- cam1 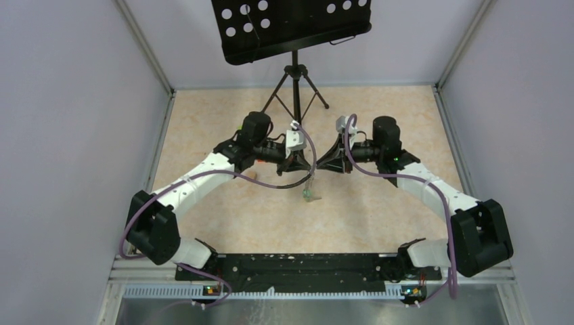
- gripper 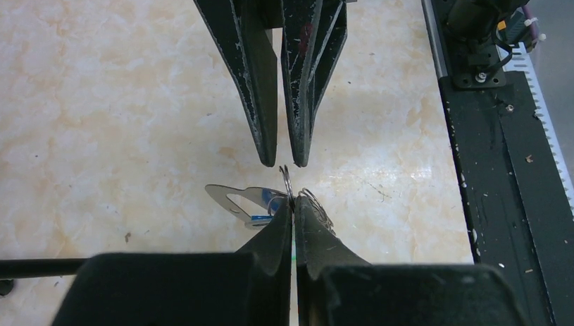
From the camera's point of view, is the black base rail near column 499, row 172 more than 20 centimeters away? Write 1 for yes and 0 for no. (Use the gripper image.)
1
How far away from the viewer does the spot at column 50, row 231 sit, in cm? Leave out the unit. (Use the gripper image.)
34.4
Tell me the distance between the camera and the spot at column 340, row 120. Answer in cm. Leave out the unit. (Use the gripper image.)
38.6
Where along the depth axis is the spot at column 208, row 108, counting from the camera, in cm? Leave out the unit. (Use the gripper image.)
39.5
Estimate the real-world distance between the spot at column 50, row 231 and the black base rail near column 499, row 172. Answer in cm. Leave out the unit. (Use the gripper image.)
52.5
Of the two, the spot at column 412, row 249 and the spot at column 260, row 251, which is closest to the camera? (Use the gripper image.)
spot at column 260, row 251
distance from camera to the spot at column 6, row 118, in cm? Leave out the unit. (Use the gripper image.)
39.5
